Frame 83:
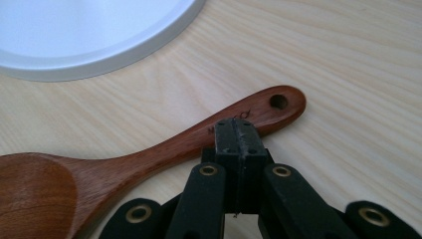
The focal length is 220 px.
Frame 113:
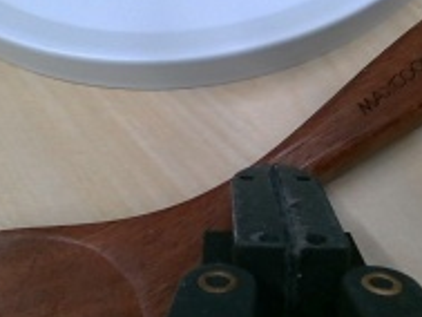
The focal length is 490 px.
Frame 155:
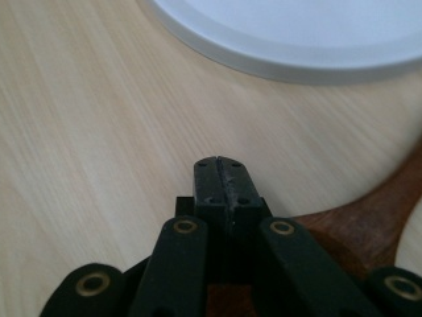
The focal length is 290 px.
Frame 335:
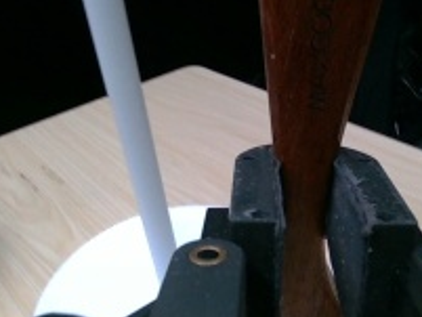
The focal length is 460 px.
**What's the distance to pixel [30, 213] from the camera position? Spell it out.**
Nineteen inches

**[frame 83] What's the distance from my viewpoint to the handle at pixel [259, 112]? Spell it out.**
Four inches

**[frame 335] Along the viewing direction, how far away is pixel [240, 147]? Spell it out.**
Twenty-one inches

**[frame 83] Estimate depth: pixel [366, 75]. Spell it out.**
Five inches

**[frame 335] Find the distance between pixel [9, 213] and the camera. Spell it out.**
Nineteen inches

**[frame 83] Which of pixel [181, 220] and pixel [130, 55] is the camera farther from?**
Pixel [130, 55]

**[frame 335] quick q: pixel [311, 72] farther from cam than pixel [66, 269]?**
No

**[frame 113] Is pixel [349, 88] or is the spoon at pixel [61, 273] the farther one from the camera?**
Pixel [349, 88]

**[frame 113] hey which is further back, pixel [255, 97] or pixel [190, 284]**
Pixel [255, 97]

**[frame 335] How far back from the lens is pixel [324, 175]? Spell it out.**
Four inches

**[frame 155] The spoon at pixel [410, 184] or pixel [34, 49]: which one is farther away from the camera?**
Pixel [34, 49]

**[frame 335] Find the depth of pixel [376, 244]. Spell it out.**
Three inches

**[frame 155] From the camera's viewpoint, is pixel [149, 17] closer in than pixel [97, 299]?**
No

